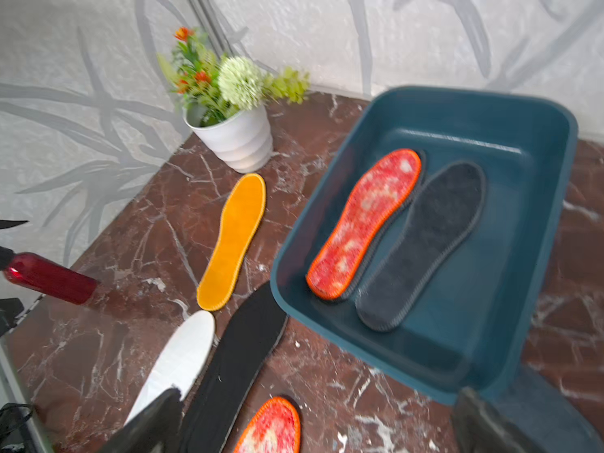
[request] Does the white insole seen at (180, 363) sit sideways between the dark grey felt insole seen at (444, 211) and the image's right edge?
[reply] no
[request] With the camera turning rightward, would whatever is at the centre of the current view leave the shot later or earlier than the dark grey felt insole seen at (444, 211)?
[reply] earlier
[request] If this photo were flipped upside down, would the white insole seen at (180, 363) appear above the dark grey felt insole seen at (444, 211)?
[reply] yes
